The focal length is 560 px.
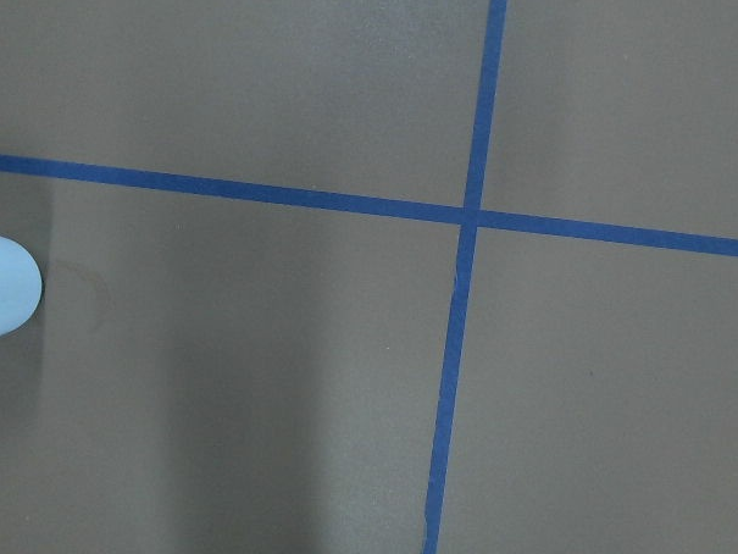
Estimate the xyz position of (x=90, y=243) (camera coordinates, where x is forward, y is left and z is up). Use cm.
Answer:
(33.3, 16.5, 2.0)

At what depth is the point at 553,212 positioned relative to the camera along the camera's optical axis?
333 millimetres

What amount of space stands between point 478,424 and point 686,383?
0.417ft

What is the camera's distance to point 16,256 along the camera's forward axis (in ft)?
1.027

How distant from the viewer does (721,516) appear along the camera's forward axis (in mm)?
341

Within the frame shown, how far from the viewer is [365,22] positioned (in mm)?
328

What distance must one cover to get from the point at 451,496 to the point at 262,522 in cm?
11.6

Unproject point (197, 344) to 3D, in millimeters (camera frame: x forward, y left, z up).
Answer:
(336, 103, -40)

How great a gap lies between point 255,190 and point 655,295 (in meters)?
0.246

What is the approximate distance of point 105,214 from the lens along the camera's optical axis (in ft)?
1.091

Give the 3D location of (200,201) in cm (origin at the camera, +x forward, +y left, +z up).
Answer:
(33.2, 9.9, 4.4)

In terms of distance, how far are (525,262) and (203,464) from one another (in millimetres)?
228

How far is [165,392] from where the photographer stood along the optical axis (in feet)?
1.106

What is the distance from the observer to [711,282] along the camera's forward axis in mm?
335

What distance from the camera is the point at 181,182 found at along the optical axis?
1.087 ft

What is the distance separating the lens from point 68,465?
1.112ft

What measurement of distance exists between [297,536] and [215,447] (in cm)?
7.4

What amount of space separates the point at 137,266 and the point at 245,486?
147 millimetres
